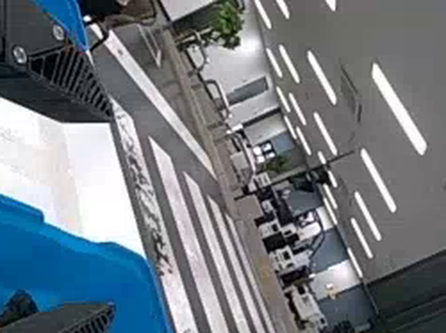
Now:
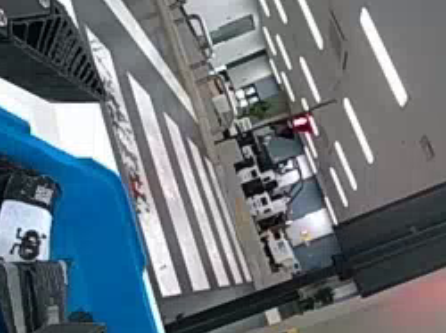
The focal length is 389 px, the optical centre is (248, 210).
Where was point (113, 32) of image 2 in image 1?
[135, 100]
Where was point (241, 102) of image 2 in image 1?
[259, 158]
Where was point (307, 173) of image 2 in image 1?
[328, 225]
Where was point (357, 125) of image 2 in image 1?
[376, 175]
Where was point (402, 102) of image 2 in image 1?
[421, 149]
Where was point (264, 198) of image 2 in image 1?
[286, 252]
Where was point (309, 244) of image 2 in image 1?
[334, 298]
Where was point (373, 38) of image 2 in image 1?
[386, 90]
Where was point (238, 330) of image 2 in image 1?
out of view
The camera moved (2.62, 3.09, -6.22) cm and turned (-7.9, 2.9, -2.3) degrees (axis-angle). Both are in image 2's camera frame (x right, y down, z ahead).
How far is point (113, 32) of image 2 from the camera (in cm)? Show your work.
In image 1: (135, 100)
Lens distortion: small
Corrected for the turn = (135, 100) rotated by (7.9, -2.9, 2.3) degrees = (113, 32)
Parallax in x = 113 - 113 = 0 px, too small to triangulate
Estimated depth ≈ 387.7 cm
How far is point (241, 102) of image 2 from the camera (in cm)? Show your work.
In image 1: (259, 158)
Lens distortion: small
Corrected for the turn = (259, 158) rotated by (7.9, -2.9, 2.3) degrees = (243, 102)
Parallax in x = 243 - 241 = 2 px, too small to triangulate
Estimated depth ≈ 854.4 cm
